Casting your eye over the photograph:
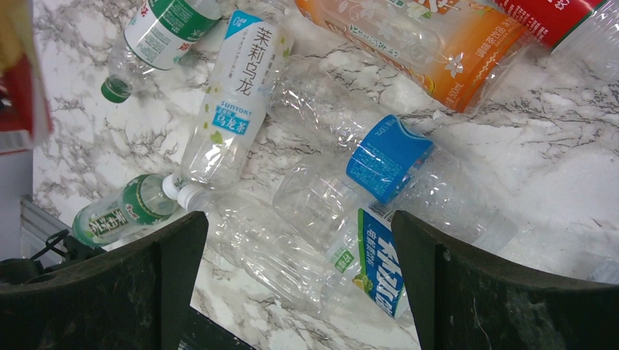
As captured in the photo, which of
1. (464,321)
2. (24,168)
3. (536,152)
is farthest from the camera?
(24,168)

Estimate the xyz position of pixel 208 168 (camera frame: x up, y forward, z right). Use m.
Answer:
(0.008, 0.310, -0.101)

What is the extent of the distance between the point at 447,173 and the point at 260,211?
0.210 m

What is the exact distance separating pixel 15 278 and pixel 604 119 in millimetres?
665

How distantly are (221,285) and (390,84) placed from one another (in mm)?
314

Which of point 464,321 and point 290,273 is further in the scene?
point 290,273

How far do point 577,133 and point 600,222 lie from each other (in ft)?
0.209

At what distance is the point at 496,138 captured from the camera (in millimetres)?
242

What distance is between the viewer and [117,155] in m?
0.488

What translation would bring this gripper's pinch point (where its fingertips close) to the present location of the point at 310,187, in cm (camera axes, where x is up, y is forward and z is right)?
(1.0, 10.4, 0.6)

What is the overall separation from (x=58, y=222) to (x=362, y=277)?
2.105 ft

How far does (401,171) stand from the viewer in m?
0.217

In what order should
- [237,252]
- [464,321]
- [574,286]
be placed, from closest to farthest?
[574,286], [464,321], [237,252]

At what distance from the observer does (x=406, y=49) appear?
0.702 feet

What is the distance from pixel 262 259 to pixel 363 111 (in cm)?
16.0

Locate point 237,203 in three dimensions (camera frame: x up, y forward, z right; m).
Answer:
(-0.030, 0.356, -0.084)

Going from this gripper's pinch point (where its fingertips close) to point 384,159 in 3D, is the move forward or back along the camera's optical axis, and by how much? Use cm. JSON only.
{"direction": "forward", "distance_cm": 7.3}

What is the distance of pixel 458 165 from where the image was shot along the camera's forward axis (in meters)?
0.218

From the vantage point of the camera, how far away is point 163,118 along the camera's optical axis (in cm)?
42.7

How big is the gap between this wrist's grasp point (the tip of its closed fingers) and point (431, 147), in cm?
12.5

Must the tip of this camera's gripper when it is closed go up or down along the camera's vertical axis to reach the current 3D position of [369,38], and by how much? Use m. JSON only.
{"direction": "up", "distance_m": 0.119}

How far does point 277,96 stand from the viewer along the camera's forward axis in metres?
0.274

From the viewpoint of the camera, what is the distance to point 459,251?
9.3cm

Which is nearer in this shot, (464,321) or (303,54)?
(464,321)

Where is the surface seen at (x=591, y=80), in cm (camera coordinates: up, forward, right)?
(6.6, 21.2, 19.0)

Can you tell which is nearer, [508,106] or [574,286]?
[574,286]

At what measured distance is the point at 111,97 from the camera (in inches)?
16.13
